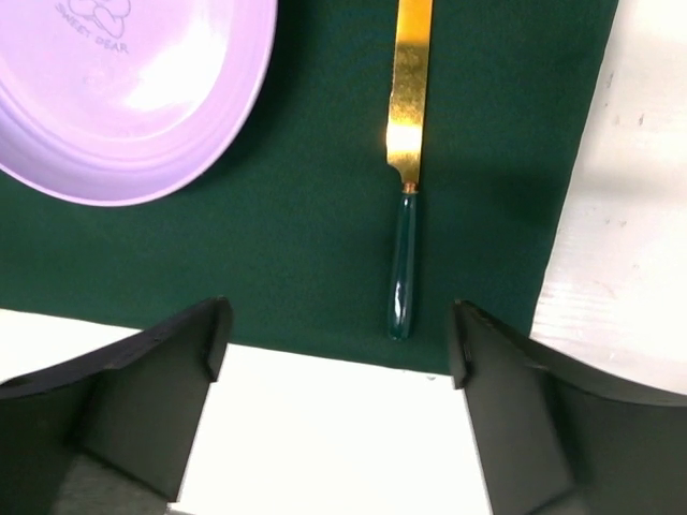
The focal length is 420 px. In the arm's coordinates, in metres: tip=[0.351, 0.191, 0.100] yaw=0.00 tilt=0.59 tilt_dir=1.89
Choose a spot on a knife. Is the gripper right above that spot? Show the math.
Knife: at (402, 269)
Where the gripper would land: (374, 245)
Offset right in the picture ≈ 0.015 m
Offset up in the picture ≈ -0.011 m
Picture right, in the arm's axes = (cos(yaw), sin(yaw)) = (cos(0.00), sin(0.00)) = (1.000, 0.000)
Picture up, in the arm's axes = (-sin(yaw), cos(yaw)) = (0.000, 1.000)
Move = offset right × picture right + offset up × picture up = 0.015 × (1.000, 0.000) + (-0.011) × (0.000, 1.000) = (0.015, -0.011) m
Goal = tip + move = (0.351, 0.191) + (0.015, -0.011) = (0.366, 0.180) m
Distance to move = √(0.015² + (-0.011)²) = 0.019 m
Lined up (within 0.02 m)? 0.019 < 0.02, so yes
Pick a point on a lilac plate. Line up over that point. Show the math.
Lilac plate: at (128, 107)
Where the gripper would land: (374, 245)
Offset right in the picture ≈ -0.128 m
Offset up in the picture ≈ 0.070 m
Picture right, in the arm's axes = (cos(yaw), sin(yaw)) = (cos(0.00), sin(0.00)) = (1.000, 0.000)
Picture up, in the arm's axes = (-sin(yaw), cos(yaw)) = (0.000, 1.000)
Move = offset right × picture right + offset up × picture up = -0.128 × (1.000, 0.000) + 0.070 × (0.000, 1.000) = (-0.128, 0.070) m
Goal = tip + move = (0.351, 0.191) + (-0.128, 0.070) = (0.223, 0.261) m
Distance to move = √((-0.128)² + 0.070²) = 0.146 m
Lined up before the move (within 0.02 m)? 0.146 ≥ 0.02, so no
